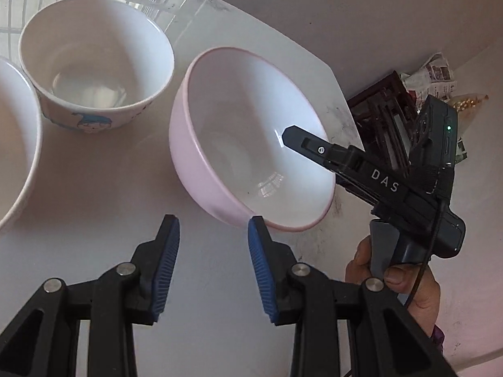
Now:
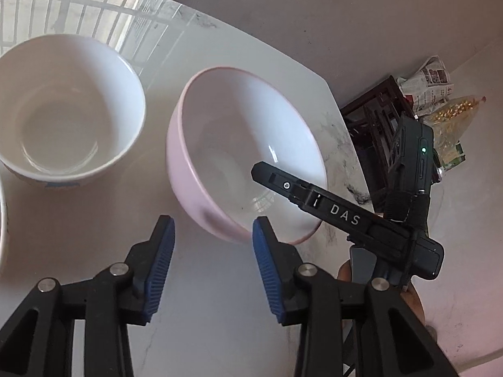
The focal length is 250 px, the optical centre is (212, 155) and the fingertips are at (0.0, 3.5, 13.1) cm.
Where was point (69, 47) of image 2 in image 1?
[99, 8]
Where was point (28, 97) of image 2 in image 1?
[55, 55]
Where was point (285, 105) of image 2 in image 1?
[290, 87]
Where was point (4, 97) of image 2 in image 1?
[34, 50]
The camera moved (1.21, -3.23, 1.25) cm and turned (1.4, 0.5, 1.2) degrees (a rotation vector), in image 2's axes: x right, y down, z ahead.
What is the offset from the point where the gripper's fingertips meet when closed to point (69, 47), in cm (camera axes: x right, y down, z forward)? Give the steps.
In image 1: (99, 8)
Lens distortion: too large to triangulate
Depth by eye ~ 15.7 cm
Right of the camera ~ -11.0 cm
Down from the camera ~ -8.3 cm
Offset = (right, down, depth) - fingertips = (-11.0, -8.3, 15.7) - (0.0, 3.5, 13.1) = (-11.0, -11.8, 2.6) cm
Would closing now pinch that exact spot? no
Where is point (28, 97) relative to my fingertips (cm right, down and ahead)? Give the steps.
In image 1: (55, 55)
Lens distortion: too large to triangulate
Depth by eye ~ 15.8 cm
Right of the camera ~ -14.8 cm
Down from the camera ~ -4.7 cm
Offset = (right, down, depth) - fingertips = (-14.8, -4.7, 15.8) - (0.0, 3.5, 13.1) = (-14.8, -8.2, 2.7) cm
Would closing now pinch that exact spot? no
